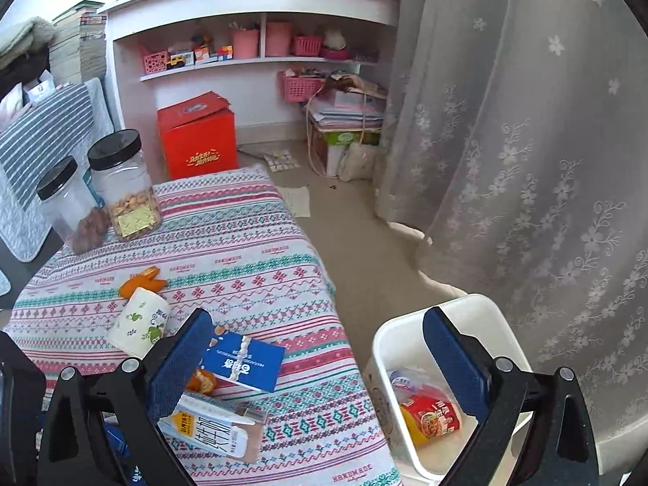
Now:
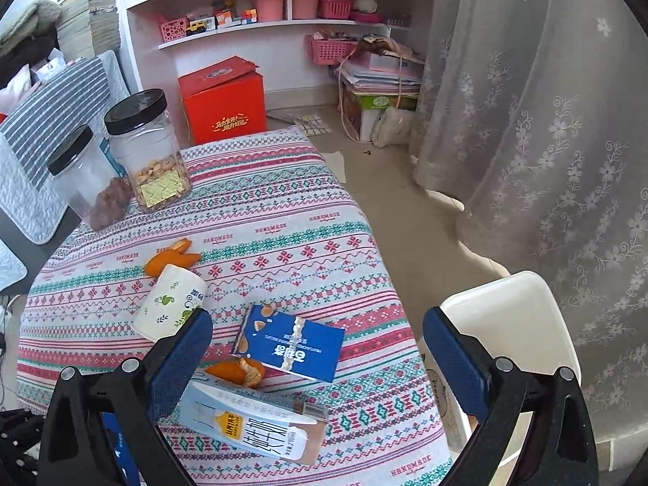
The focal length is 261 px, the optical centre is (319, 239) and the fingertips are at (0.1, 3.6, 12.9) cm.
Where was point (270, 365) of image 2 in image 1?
[220, 375]
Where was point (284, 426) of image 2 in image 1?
[227, 425]
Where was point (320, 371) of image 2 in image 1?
[263, 383]
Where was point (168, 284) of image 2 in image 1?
[137, 304]
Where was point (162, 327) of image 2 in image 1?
[132, 340]
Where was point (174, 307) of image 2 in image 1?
[141, 323]
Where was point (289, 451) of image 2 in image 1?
[234, 449]
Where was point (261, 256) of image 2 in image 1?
[218, 284]
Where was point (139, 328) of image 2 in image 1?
[113, 342]
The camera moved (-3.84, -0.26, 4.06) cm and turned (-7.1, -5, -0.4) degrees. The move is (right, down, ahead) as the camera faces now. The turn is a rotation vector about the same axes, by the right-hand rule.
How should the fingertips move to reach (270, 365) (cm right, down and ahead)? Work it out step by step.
In image 1: (220, 375)
Lens distortion: too large to triangulate
Depth by eye ≈ 21.3 cm
Right of the camera ≈ -4.4 cm
Down from the camera ≈ 11.4 cm
From the fingertips = (right, down, depth) - fingertips = (-4.4, 11.4, 21.3) - (0.1, 3.6, 12.9) = (-4.5, 7.8, 8.4) cm
If I closed now, would that point be between the fingertips? no
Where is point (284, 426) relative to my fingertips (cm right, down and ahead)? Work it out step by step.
In image 1: (227, 425)
Lens distortion: too large to triangulate
Depth by eye ≈ 15.8 cm
Right of the camera ≈ -2.7 cm
Down from the camera ≈ 14.2 cm
From the fingertips = (right, down, depth) - fingertips = (-2.7, 14.2, 15.8) - (0.1, 3.6, 12.9) = (-2.8, 10.6, 2.9) cm
If I closed now, would that point be between the fingertips? no
